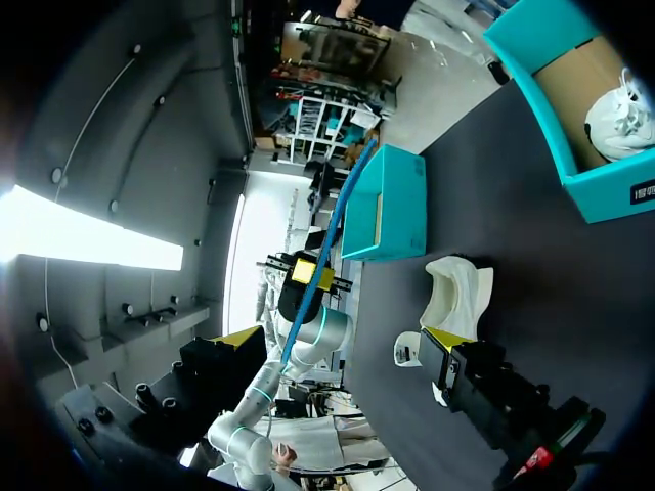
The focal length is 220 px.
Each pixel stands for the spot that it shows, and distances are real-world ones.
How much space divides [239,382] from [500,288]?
387 millimetres

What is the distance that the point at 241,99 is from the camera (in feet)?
9.855

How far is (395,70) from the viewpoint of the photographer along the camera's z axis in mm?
2645

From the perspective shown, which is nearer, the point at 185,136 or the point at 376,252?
the point at 376,252

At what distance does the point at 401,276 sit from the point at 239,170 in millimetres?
5256

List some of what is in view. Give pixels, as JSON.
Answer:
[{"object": "insole", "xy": [328, 247]}]

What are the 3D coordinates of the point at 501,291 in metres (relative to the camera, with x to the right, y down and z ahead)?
(0.272, 0.067, 0.294)

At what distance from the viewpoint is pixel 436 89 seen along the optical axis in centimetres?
165.9

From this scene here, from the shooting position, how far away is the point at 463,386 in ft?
0.191

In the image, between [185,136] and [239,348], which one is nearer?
[239,348]

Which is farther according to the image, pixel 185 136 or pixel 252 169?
pixel 252 169

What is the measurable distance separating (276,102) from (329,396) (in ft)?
18.489

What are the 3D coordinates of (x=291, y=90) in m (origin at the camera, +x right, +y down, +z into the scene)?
(-0.785, -2.406, 2.478)

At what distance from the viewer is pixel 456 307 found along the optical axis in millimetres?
299

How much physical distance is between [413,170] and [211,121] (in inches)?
168.93

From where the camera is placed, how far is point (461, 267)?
12.57 inches

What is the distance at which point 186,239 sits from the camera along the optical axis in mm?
3614

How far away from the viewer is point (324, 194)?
358.0 cm
